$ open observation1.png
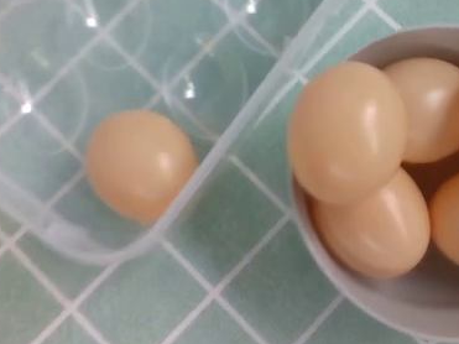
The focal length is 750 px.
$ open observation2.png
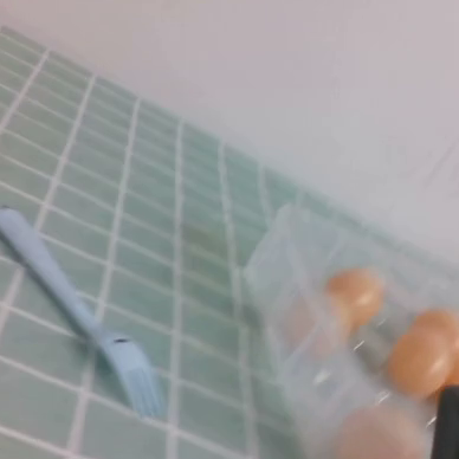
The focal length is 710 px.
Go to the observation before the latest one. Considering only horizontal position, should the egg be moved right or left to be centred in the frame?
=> Right
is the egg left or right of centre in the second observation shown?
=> Right
